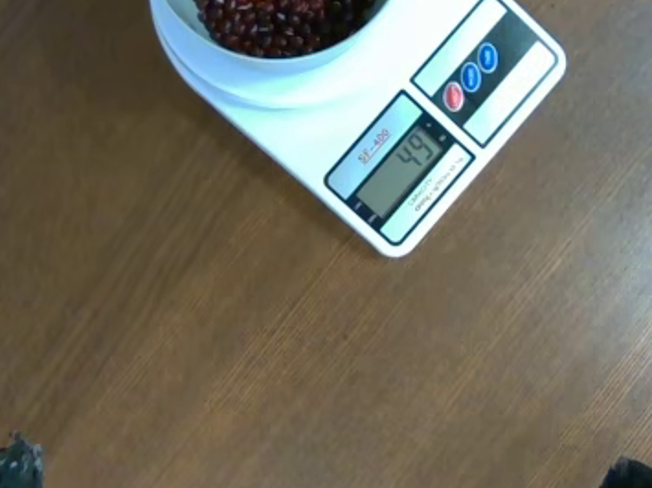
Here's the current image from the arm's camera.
Report the depth value at the spot at (107,208). In metres, please.
Answer: 0.351
Estimate the distance from the camera to the spot at (561,22). In metres, please.
Answer: 0.356
How far is the spot at (360,110) from where the picture was taken? In metres, please.
Answer: 0.329
what depth is the spot at (507,166) at
In metres, please.
Answer: 0.349
Find the distance between the spot at (322,83) and the camera. In metres, please.
Answer: 0.319
Guess how far the spot at (390,15) is from the lens. In metres, please.
Answer: 0.322
